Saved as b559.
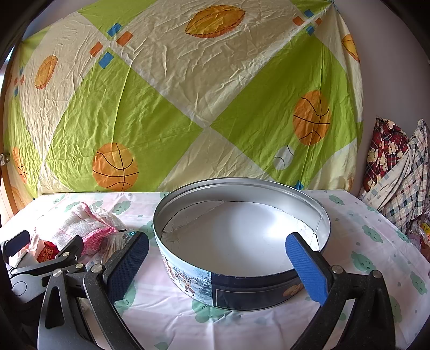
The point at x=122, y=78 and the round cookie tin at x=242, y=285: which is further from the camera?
The point at x=122, y=78.
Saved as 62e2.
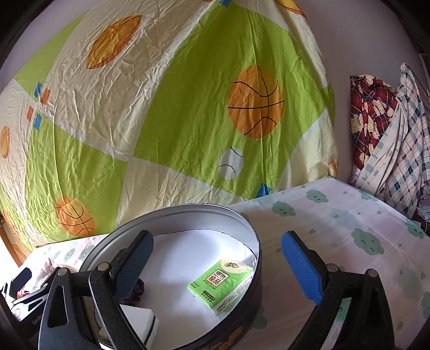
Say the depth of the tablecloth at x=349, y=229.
204mm.
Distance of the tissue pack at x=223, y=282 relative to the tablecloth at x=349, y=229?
224mm.
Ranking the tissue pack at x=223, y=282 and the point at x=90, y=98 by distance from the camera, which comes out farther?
The point at x=90, y=98.
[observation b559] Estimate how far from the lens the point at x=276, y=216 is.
324mm.
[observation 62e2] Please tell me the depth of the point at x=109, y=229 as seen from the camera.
382mm.
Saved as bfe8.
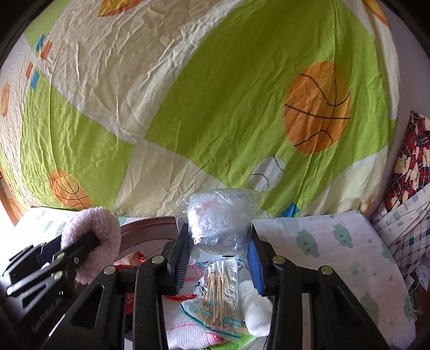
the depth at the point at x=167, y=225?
253mm.
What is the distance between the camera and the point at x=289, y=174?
274mm.
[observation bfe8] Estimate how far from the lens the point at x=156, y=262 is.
73mm.
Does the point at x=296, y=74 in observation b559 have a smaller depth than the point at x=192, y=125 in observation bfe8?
No.
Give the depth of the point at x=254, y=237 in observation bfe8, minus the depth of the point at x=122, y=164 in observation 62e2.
-217mm.
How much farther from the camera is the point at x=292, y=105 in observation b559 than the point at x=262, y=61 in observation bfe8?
189mm.
